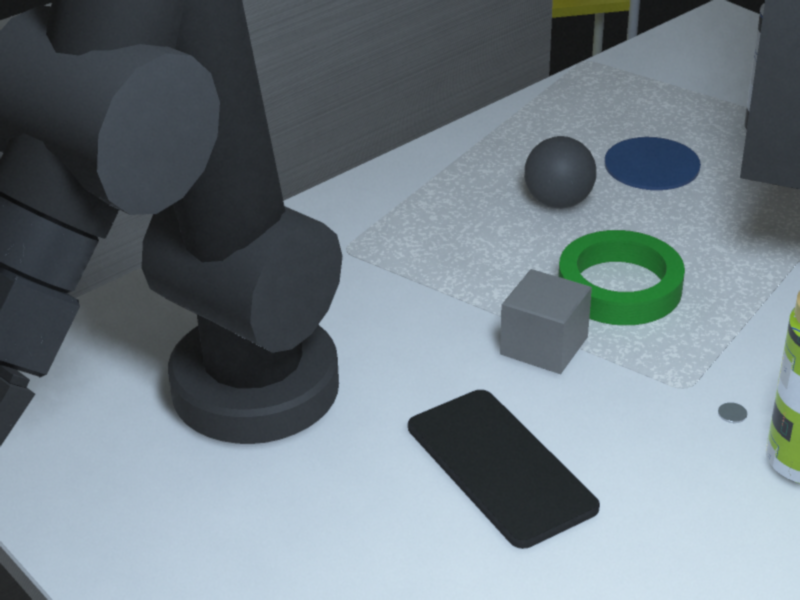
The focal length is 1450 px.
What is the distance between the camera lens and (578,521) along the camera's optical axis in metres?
1.027

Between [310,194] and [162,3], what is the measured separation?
0.536m

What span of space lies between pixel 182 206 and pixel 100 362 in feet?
0.772

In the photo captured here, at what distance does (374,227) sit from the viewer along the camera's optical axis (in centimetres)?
133.3

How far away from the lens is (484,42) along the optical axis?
1887 mm

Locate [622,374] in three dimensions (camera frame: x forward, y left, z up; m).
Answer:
(1.162, -0.178, -0.060)

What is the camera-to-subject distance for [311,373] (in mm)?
1116

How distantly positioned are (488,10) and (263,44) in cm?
36.0

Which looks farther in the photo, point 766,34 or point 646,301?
point 646,301

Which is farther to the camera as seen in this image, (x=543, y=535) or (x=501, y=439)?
(x=501, y=439)

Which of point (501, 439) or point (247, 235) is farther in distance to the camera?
point (501, 439)

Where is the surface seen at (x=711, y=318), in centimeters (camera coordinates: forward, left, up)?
(121.5, -26.1, -1.5)

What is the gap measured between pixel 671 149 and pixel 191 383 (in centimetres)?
57.0

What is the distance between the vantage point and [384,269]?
1282mm

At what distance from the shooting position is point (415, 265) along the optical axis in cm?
128.4

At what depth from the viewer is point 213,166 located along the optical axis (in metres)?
0.970

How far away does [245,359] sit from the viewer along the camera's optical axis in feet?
3.565
